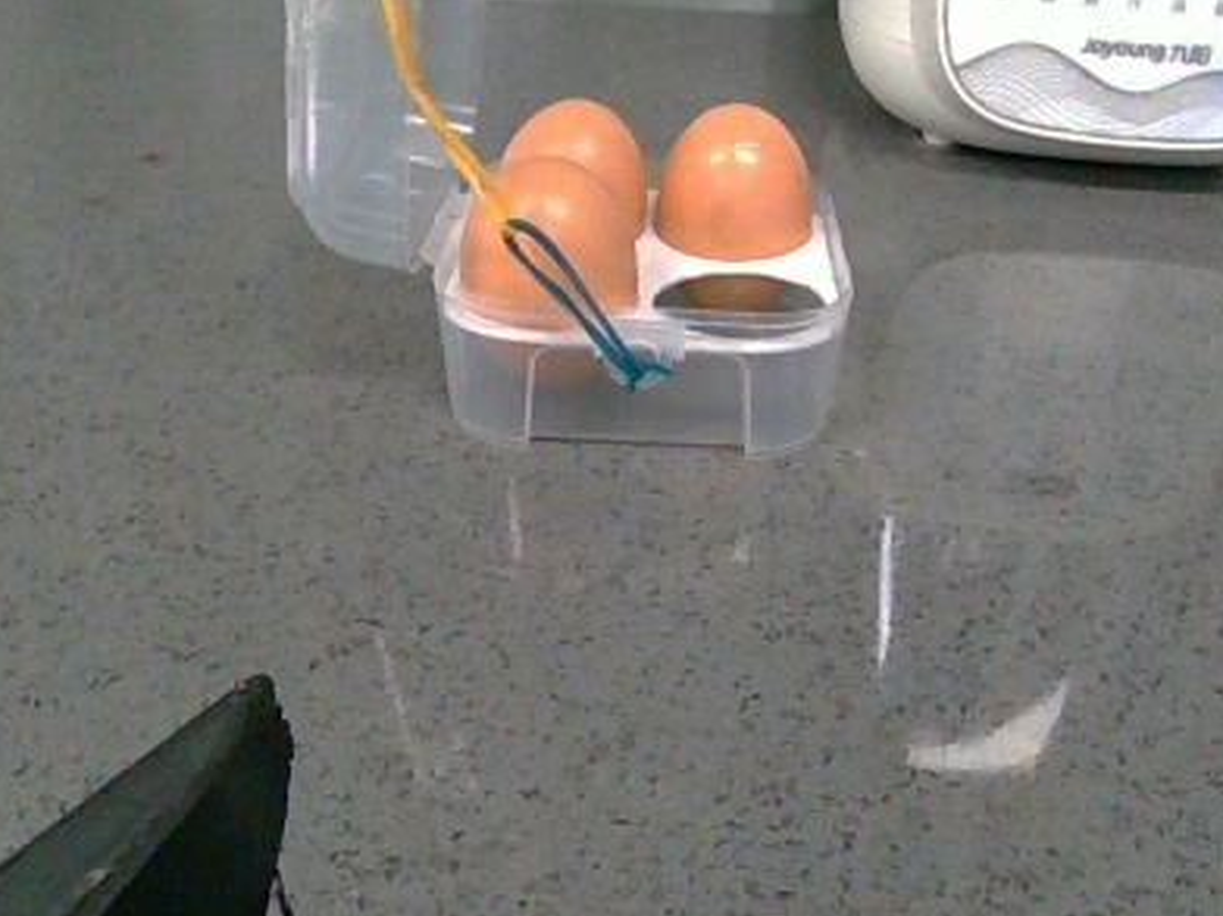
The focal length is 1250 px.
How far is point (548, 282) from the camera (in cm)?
27.1
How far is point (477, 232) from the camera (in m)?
0.283
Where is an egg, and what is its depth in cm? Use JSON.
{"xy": [583, 132], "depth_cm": 31.9}
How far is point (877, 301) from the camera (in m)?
0.384
